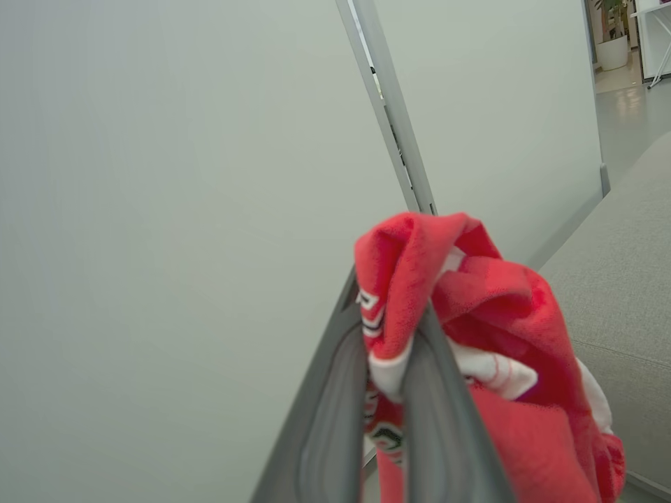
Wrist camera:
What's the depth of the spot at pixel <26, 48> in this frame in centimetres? approx. 43.7 centimeters
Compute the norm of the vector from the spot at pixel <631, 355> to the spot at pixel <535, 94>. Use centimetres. approx. 83.8 centimeters
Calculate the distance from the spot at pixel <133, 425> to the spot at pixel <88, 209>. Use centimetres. approx. 34.9 centimeters
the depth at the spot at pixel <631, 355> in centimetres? approx. 42.2 centimeters
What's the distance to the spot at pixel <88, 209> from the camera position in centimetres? approx. 49.5 centimeters
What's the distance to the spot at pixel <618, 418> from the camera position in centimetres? approx. 44.0 centimeters
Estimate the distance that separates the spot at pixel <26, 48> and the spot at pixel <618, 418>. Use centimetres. approx. 94.4 centimeters
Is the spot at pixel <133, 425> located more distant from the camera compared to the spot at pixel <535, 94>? no
